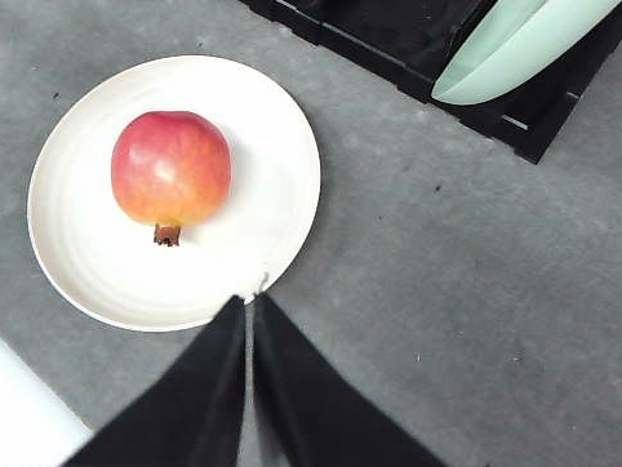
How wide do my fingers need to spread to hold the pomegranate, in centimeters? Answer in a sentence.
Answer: For the pomegranate, the width is 7.9 cm.
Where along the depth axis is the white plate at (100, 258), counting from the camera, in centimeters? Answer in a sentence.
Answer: The z-distance from the camera to the white plate at (100, 258) is 39.8 cm.
